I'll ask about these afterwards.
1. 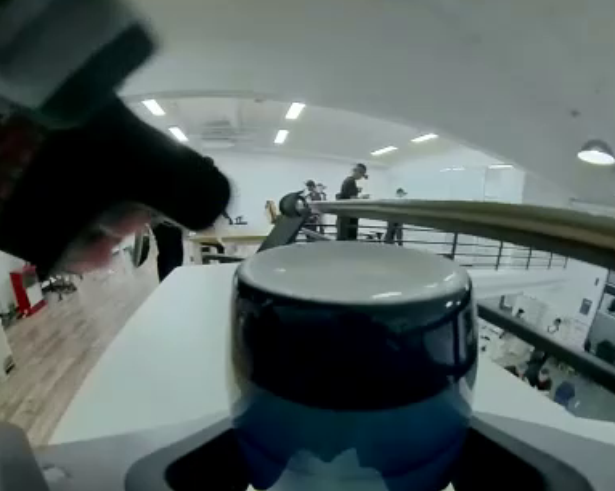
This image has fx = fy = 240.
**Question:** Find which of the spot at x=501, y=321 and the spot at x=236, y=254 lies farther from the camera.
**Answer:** Farther: the spot at x=236, y=254

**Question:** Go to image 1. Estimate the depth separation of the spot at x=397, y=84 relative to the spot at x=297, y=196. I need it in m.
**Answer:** The spot at x=397, y=84 sits 0.76 m further back.

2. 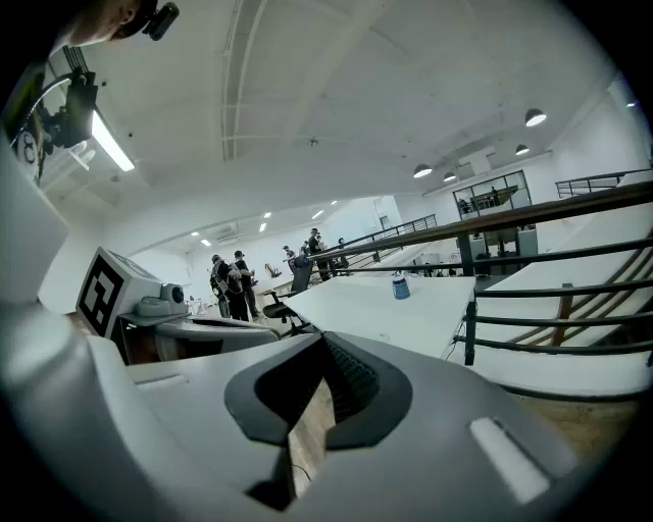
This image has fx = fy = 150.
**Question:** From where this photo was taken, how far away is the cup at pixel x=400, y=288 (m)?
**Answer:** Estimated at 0.68 m.

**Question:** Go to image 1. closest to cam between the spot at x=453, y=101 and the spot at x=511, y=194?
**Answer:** The spot at x=453, y=101 is nearer.

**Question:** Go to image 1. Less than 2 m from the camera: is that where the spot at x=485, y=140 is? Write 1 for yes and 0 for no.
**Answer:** 0

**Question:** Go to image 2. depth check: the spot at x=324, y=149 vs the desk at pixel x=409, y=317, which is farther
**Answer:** Farther: the spot at x=324, y=149

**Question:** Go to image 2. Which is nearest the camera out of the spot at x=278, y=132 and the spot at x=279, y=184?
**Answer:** Going with the spot at x=278, y=132.

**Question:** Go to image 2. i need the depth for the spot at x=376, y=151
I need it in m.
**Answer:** Maybe 3.49 m.

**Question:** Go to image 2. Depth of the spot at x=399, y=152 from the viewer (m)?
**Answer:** The camera is 3.67 m from the spot at x=399, y=152.

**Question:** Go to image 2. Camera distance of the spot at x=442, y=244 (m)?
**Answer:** Depth: 6.06 m.

